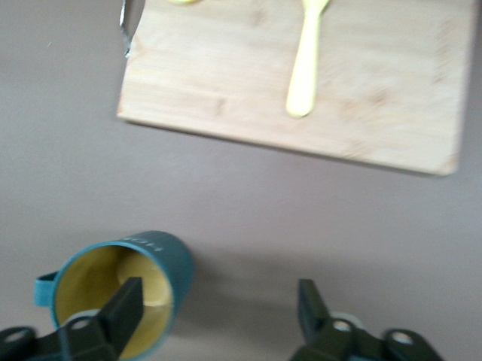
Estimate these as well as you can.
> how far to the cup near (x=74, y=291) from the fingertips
13.4 centimeters
